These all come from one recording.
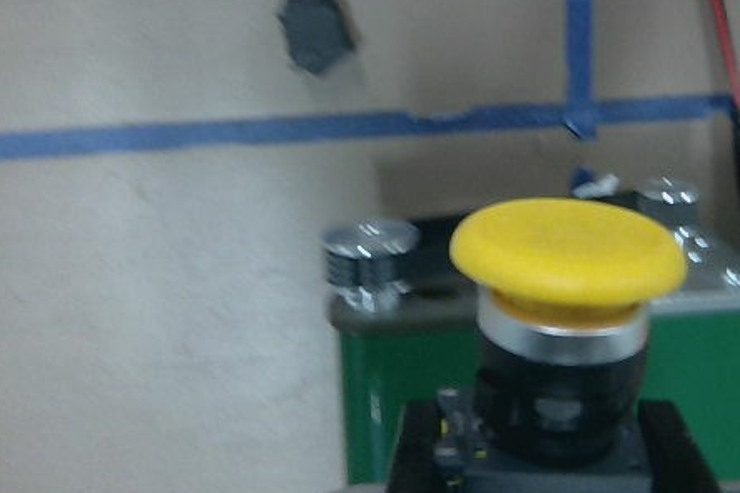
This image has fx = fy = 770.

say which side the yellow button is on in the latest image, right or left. Right
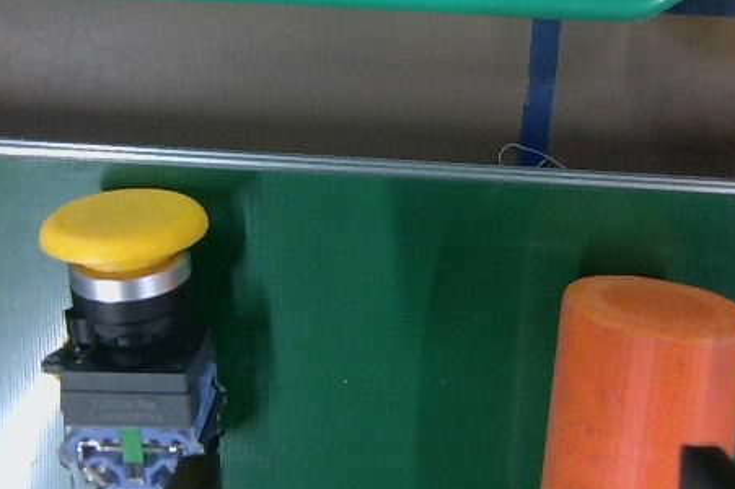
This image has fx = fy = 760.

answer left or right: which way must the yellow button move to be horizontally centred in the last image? Right
